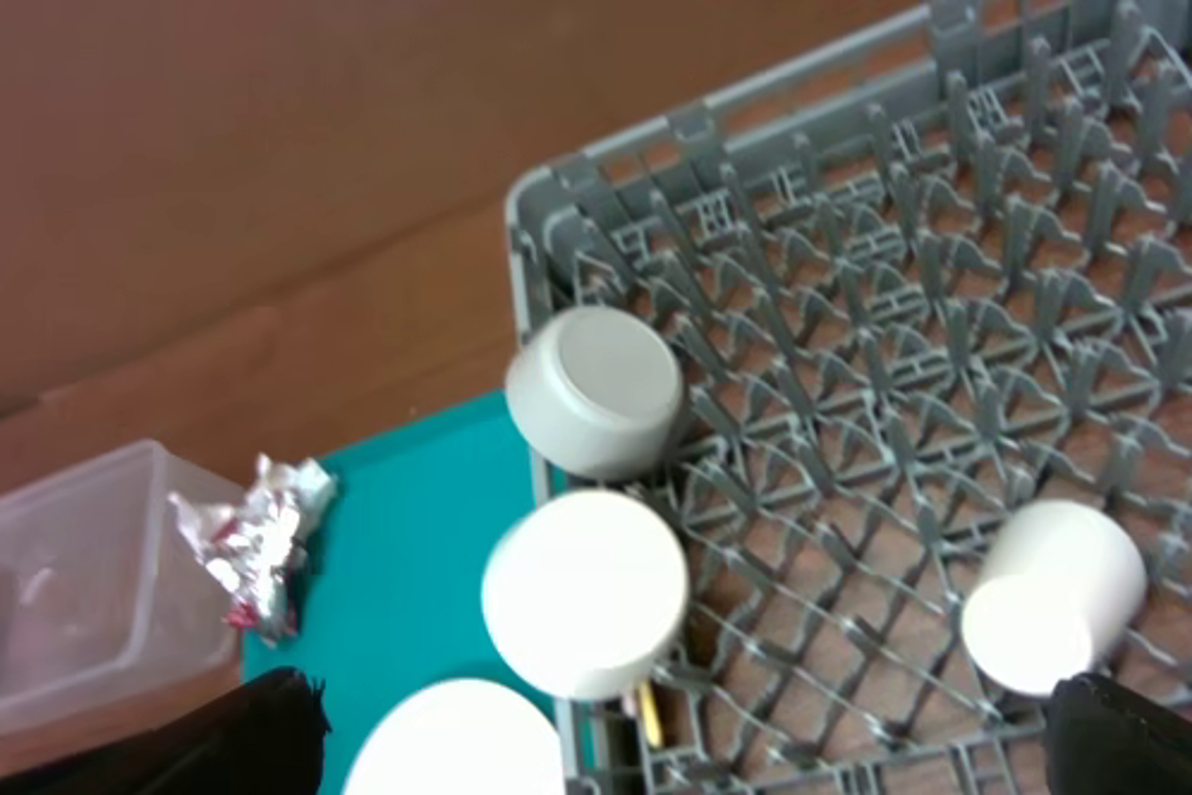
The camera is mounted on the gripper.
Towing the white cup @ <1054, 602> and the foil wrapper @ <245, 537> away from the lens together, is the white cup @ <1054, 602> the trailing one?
yes
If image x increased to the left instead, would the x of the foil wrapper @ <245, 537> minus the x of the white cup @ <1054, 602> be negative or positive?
positive
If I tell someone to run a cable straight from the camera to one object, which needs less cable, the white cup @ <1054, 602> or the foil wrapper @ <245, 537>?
the white cup
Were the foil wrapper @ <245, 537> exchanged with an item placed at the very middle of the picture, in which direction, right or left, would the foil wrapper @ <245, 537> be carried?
right
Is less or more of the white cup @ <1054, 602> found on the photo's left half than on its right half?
less
